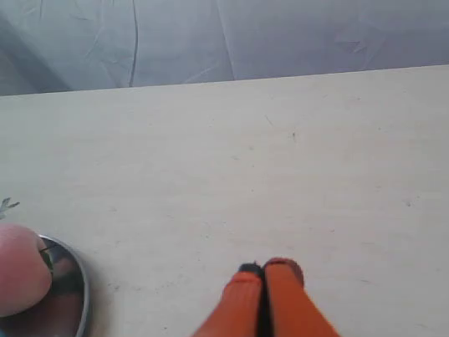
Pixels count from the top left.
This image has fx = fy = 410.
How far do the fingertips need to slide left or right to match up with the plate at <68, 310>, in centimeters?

It's 17.1cm to the left.

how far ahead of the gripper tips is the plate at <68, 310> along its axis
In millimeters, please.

204mm in the pointing direction.

